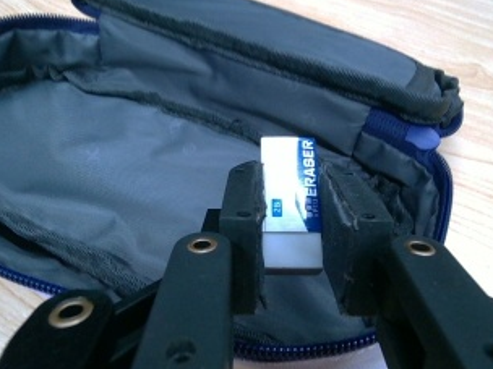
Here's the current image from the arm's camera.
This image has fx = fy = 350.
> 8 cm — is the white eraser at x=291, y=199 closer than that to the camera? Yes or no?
no
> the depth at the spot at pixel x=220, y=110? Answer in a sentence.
The distance between the lens and the spot at pixel x=220, y=110 is 18.2 cm.
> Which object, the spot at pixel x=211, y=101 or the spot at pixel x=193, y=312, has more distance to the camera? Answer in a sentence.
Of the spot at pixel x=211, y=101 and the spot at pixel x=193, y=312, the one with the larger depth is the spot at pixel x=211, y=101.
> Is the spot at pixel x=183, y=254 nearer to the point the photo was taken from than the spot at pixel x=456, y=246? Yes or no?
yes
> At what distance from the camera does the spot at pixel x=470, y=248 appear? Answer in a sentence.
In camera coordinates, the spot at pixel x=470, y=248 has a depth of 15.3 cm.
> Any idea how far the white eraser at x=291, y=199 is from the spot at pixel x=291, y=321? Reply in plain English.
Straight-line distance, the white eraser at x=291, y=199 to the spot at pixel x=291, y=321: 6.0 cm.
